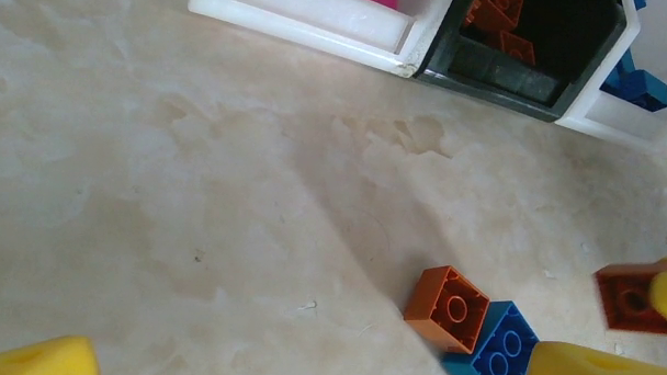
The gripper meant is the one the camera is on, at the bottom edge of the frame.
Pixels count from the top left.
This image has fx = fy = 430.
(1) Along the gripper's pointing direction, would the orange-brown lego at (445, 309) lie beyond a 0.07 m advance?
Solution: yes
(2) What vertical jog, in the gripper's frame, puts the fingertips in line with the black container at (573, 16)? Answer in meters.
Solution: For the arm to point straight at the black container at (573, 16), its up/down shift in the gripper's frame is 0.060 m up.
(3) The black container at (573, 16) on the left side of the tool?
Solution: no
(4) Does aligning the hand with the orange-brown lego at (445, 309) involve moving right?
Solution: yes
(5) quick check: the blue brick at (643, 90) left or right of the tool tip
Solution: Right!
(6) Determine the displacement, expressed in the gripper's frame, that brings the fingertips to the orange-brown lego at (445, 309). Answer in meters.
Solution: Shift 0.066 m right, 0.067 m down and 0.099 m forward.
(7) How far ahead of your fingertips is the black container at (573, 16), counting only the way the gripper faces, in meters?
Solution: Close to 0.229 m.
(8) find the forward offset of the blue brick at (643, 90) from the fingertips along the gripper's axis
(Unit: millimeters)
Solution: Roughly 246 mm ahead of the tips.
